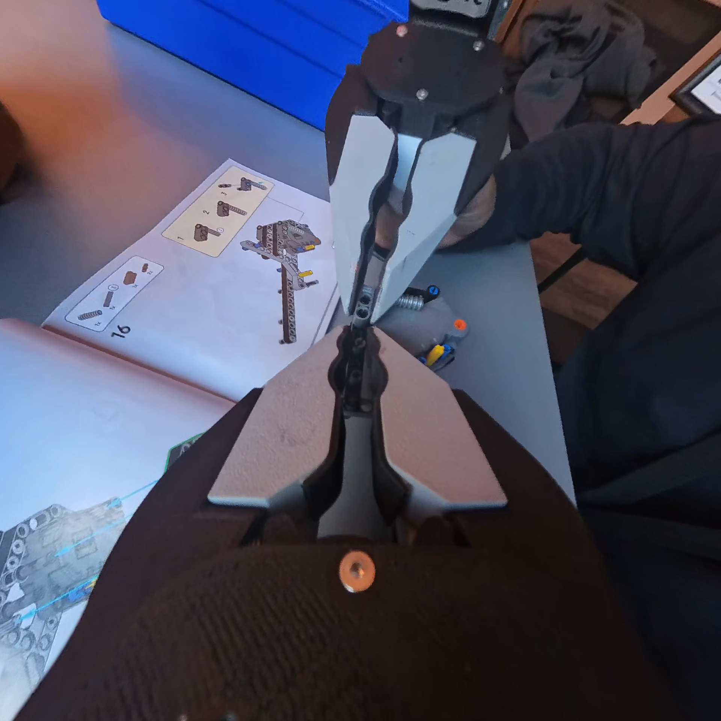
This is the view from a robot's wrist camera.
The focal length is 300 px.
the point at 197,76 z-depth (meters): 0.300
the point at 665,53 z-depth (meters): 0.762
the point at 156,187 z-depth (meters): 0.214
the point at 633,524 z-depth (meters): 0.192
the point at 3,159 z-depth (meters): 0.176
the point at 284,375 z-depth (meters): 0.101
